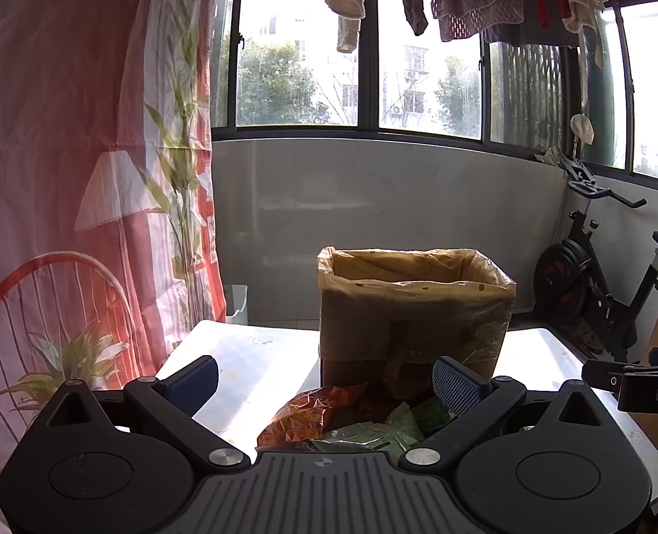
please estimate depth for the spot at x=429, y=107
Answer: approximately 67 inches
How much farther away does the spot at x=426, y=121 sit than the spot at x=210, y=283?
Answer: approximately 31 inches
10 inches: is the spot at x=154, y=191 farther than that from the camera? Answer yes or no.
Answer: yes
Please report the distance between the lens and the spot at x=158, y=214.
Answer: approximately 25 inches
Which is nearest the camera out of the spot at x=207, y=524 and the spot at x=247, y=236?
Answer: the spot at x=207, y=524
